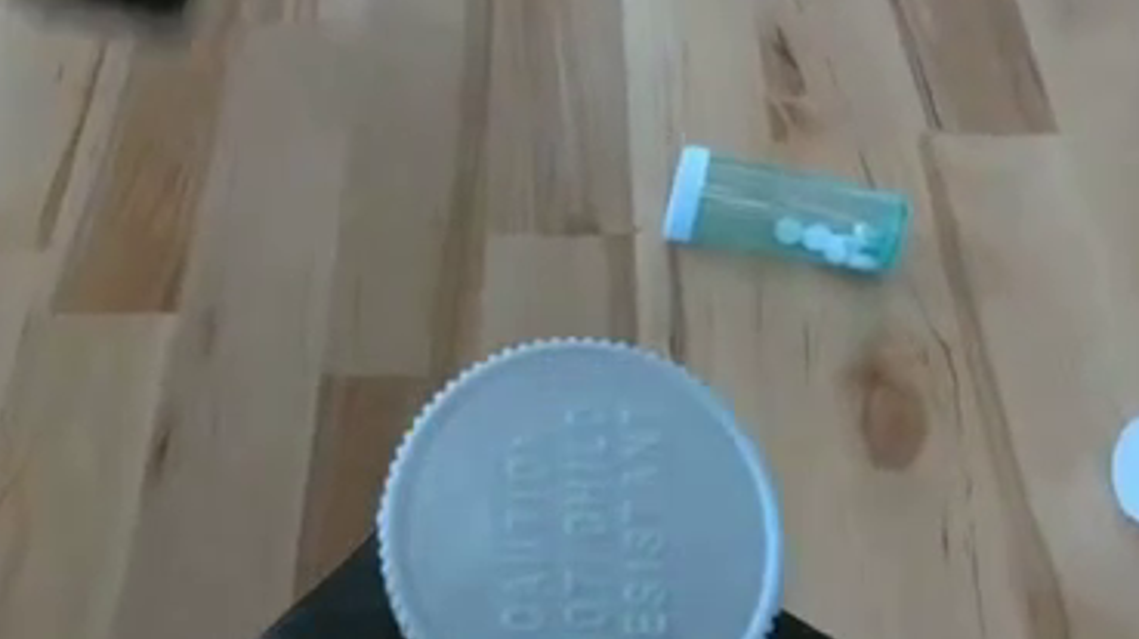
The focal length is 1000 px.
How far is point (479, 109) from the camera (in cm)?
32.0
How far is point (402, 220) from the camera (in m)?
0.300
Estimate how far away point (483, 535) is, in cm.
7.0
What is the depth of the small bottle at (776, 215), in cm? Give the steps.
Physical span ≈ 6.5 cm
Edges: (674, 191), (902, 245)
Apparent span = √((902 - 674)² + (245 - 191)²) = 234 px
Depth = focal length · physical span / apparent span = 1000 · 6.5 / 234 = 27.8 cm
